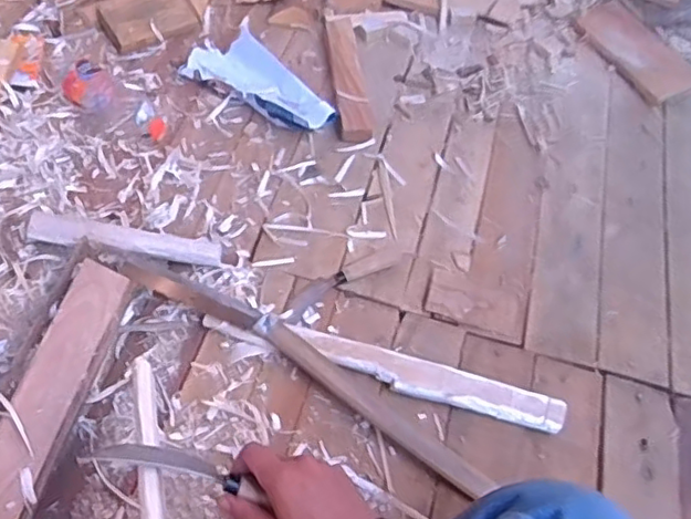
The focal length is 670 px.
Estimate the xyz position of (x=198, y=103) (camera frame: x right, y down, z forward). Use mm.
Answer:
(-236, -243, 1058)

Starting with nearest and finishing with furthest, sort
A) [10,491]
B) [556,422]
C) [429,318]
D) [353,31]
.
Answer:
[10,491], [556,422], [429,318], [353,31]

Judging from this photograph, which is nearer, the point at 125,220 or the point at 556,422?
the point at 556,422

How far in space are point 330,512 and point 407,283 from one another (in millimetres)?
462

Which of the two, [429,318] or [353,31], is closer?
[429,318]

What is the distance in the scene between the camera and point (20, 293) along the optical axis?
79.6cm

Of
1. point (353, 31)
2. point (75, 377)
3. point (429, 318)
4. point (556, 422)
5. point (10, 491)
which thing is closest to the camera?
point (10, 491)

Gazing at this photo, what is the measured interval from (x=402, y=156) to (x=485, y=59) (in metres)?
0.29

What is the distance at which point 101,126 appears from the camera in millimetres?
995

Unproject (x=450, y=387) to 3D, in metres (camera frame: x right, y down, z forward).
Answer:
(0.121, 0.156, 0.817)

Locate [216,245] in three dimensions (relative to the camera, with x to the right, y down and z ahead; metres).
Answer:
(-0.176, -0.018, 0.888)

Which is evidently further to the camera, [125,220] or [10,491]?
[125,220]

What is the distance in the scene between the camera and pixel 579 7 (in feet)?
4.35

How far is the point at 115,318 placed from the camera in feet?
2.50

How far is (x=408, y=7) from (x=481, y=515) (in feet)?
3.20

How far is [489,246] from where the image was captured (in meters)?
0.99

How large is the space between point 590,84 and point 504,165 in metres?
0.25

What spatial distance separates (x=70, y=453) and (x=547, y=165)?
0.82 meters

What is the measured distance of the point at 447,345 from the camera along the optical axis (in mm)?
874

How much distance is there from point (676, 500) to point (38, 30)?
3.736 ft

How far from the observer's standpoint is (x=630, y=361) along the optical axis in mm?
895

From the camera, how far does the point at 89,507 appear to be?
671 mm

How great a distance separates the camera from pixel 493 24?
127.6 centimetres
